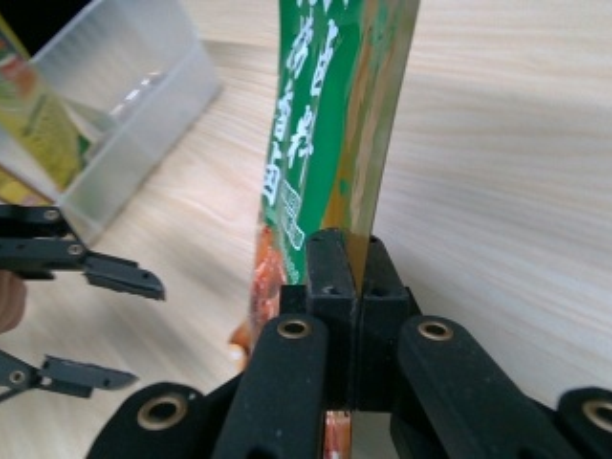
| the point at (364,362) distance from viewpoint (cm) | 7.8 |
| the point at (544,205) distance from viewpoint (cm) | 21.8 |
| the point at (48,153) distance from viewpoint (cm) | 31.7 |
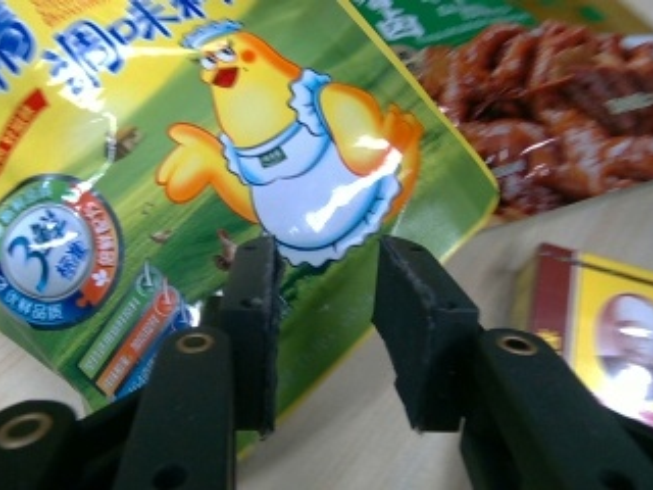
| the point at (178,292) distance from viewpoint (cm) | 11.7 |
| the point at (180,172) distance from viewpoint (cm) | 11.9 |
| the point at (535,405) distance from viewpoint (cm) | 5.9 |
